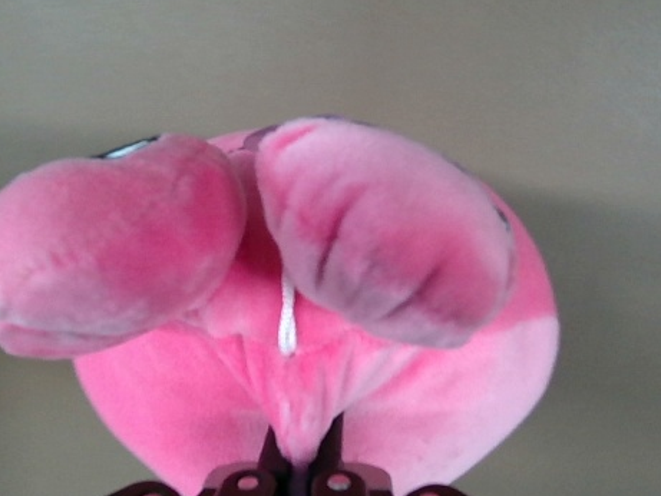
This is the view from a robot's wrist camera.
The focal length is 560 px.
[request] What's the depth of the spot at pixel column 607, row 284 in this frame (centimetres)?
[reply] Approximately 33cm.
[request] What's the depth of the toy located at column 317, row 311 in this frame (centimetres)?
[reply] Approximately 15cm.
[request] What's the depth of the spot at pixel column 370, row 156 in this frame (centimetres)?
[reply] Approximately 14cm.
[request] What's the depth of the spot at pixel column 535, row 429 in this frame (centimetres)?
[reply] Approximately 36cm.
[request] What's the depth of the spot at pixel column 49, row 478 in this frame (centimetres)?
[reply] Approximately 38cm.
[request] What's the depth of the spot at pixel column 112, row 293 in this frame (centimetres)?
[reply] Approximately 12cm.
